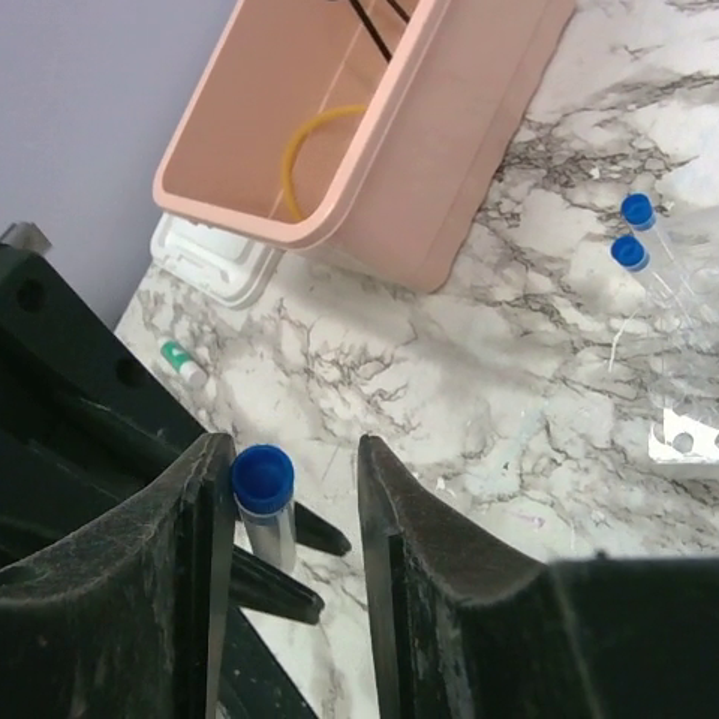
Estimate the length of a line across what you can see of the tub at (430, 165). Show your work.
Real size ~ 23.1 cm
Edge pixels: (221, 37), (498, 165)
Size in pixels = sqrt((498 - 221)**2 + (165 - 37)**2) = 305 px
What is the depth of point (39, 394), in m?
0.175
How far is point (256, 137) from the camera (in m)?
0.529
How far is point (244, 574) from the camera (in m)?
0.171
